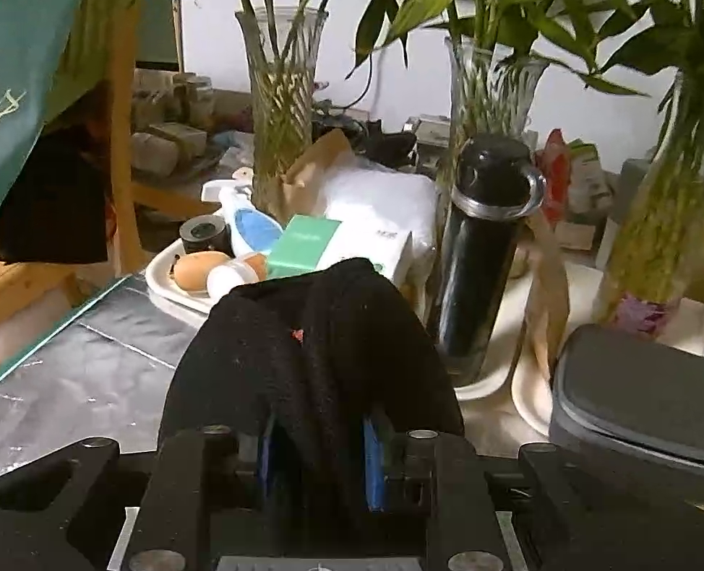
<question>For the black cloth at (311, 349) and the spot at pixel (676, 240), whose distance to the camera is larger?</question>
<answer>spot at pixel (676, 240)</answer>
